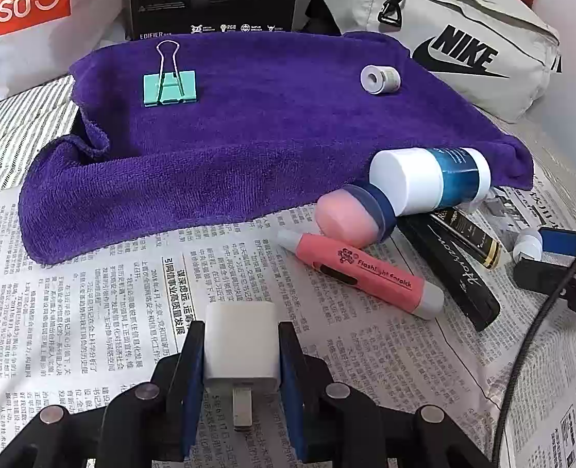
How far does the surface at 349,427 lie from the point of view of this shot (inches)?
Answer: 2.4
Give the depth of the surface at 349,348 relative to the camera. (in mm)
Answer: 129
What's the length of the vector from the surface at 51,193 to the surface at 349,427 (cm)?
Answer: 14.6
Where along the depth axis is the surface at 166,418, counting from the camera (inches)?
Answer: 2.4
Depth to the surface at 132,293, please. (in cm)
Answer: 12.7
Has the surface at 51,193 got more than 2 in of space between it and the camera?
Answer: Yes
